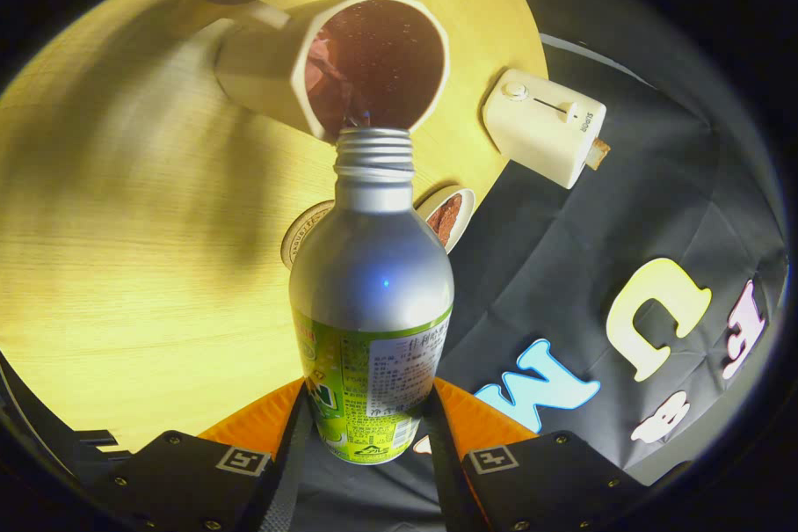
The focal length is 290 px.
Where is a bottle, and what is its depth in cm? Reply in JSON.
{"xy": [371, 273], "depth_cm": 8.2}
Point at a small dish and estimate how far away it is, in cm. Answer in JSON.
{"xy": [449, 192], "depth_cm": 41.1}
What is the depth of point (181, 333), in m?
0.266
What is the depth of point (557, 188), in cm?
57.9
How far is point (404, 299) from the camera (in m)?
0.084
